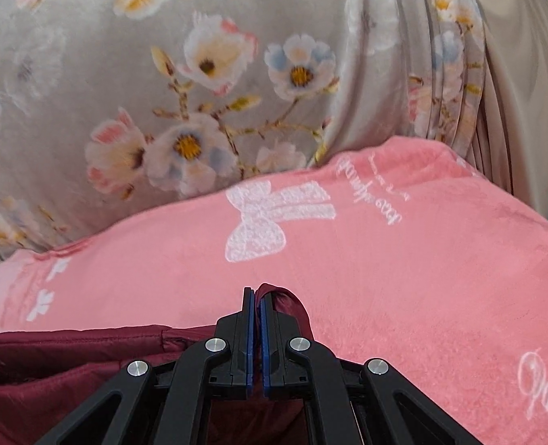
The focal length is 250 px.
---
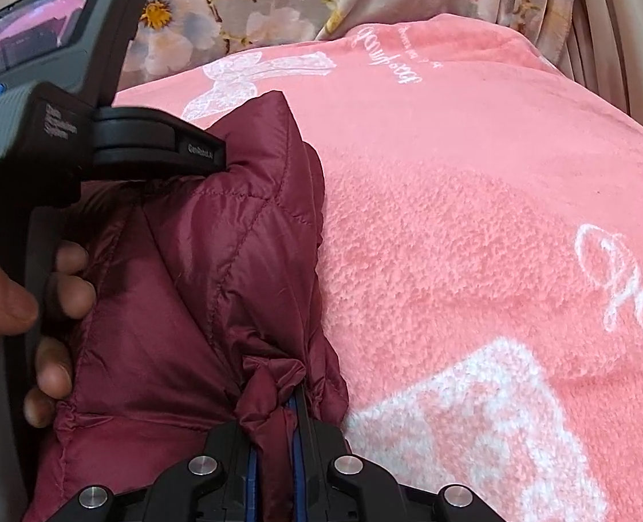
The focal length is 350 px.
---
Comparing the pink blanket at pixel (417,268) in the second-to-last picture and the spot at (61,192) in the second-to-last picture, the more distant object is the spot at (61,192) in the second-to-last picture.
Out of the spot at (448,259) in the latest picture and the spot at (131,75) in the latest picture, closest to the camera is the spot at (448,259) in the latest picture.
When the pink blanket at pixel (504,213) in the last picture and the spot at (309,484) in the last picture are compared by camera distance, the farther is the pink blanket at pixel (504,213) in the last picture.
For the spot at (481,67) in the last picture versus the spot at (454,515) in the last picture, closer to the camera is the spot at (454,515) in the last picture.
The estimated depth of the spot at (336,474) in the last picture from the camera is 70 millimetres.
